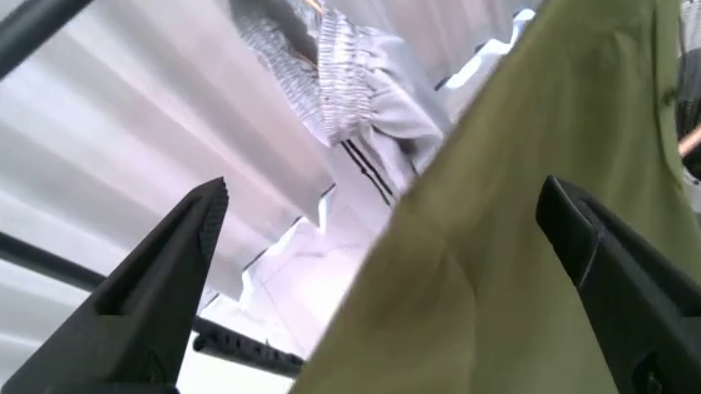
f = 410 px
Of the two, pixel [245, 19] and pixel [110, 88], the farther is pixel [110, 88].
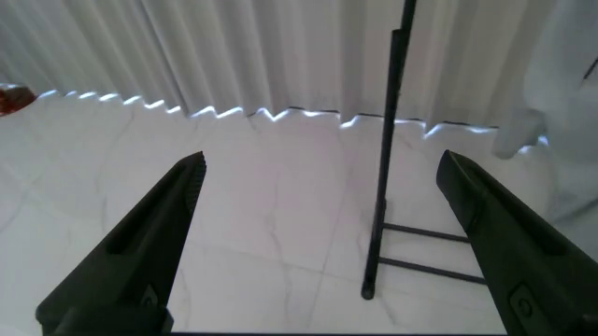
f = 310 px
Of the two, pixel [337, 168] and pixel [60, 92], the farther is pixel [60, 92].
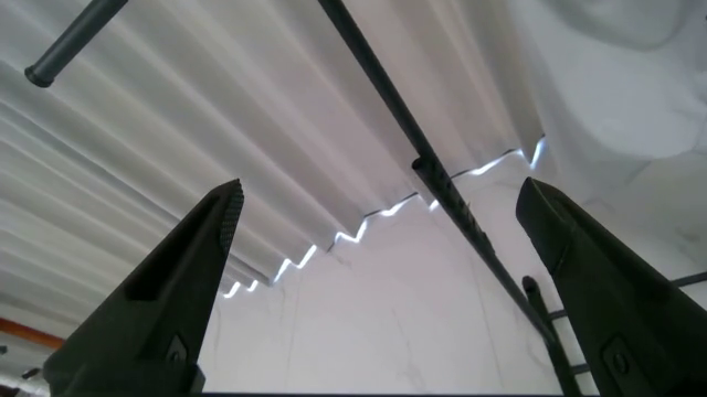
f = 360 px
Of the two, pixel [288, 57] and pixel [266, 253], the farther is pixel [266, 253].
